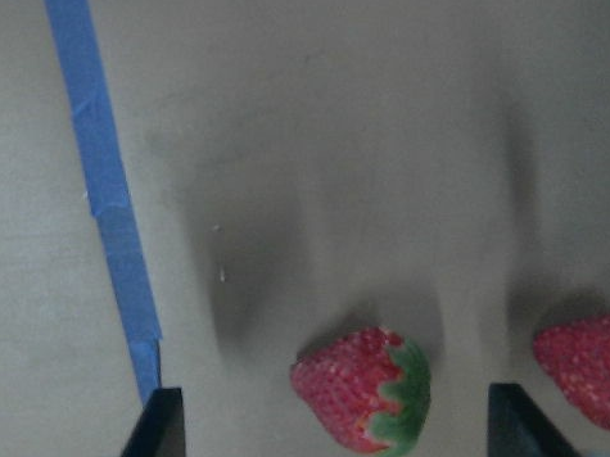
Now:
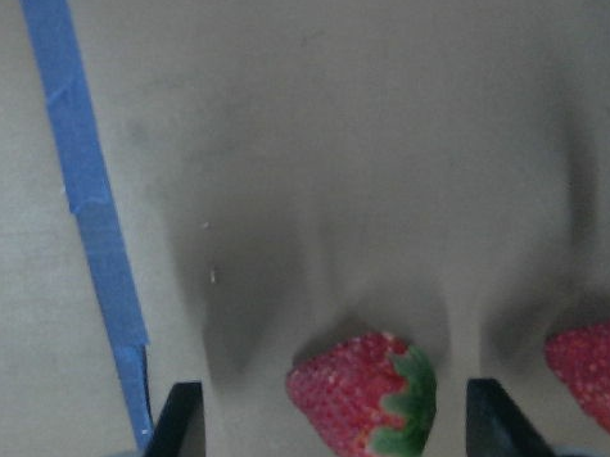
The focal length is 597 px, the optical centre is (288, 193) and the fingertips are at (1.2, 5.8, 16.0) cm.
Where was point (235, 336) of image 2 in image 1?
[243, 332]
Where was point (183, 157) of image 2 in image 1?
[196, 164]
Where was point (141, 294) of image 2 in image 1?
[156, 292]
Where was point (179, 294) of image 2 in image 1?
[191, 292]
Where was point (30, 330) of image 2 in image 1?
[52, 326]
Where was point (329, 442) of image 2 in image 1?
[330, 428]
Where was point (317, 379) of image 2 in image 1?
[320, 370]
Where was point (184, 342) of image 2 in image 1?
[195, 337]
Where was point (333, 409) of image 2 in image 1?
[334, 396]
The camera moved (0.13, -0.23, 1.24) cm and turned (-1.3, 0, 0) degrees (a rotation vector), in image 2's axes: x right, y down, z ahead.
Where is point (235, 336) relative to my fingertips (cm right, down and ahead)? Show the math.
In image 1: (243, 332)
Lens distortion: small
Without the rotation = (243, 332) rotated by (1.3, 0, 0) degrees = (243, 318)
Disparity in y = 318 − 336 = -18 px
Pixels from centre = 318 − 193 = 125 px
Depth = (focal length × move down − pixels from centre × move ahead) ÷ disparity = (597 × (-0.23) − 125 × 1.24) ÷ (-18) = (-137.31 − 155) ÷ (-18) = -292.31 ÷ (-18) = 16.2 cm
Right of the camera = (x − centre x) × depth ÷ focal length = (235 − 288) × 16.2 ÷ 597 = -1.4 cm
Down from the camera = (y − centre y) × depth ÷ focal length = (336 − 193) × 16.2 ÷ 597 = 3.9 cm
Offset = (right, down, depth) − fingertips = (-1.4, 3.9, 16.2) − (1.2, 5.8, 16.0) = (-2.6, -1.9, 0.2) cm
Is that point where the fingertips would close? no
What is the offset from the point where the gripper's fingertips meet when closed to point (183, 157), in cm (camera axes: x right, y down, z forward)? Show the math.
In image 1: (196, 164)
Lens distortion: small
Without the rotation = (196, 164) rotated by (1.3, 0, 0) degrees = (196, 150)
Disparity in x = 196 − 183 = 13 px
Pixels from centre = 196 − 288 = -92 px
Depth = (focal length × move right − pixels from centre × move ahead) ÷ disparity = (597 × 0.13 − (-92) × 1.24) ÷ 13 = (77.61 − (-114.08)) ÷ 13 = 191.69 ÷ 13 = 14.7 cm
Right of the camera = (x − centre x) × depth ÷ focal length = (183 − 288) × 14.7 ÷ 597 = -2.6 cm
Down from the camera = (y − centre y) × depth ÷ focal length = (157 − 193) × 14.7 ÷ 597 = -0.9 cm
Offset = (right, down, depth) − fingertips = (-2.6, -0.9, 14.7) − (1.2, 5.8, 16.0) = (-3.8, -6.7, -1.3) cm
Is that point where the fingertips would close? no
